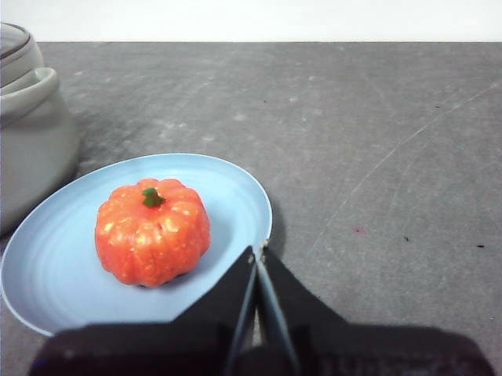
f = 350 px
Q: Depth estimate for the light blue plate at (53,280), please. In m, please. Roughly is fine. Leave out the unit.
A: 0.26
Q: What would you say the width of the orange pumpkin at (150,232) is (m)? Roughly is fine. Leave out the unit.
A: 0.08
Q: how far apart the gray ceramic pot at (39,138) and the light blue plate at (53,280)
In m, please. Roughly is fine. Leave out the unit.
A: 0.12
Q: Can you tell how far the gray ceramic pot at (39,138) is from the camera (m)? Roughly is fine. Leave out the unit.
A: 0.29
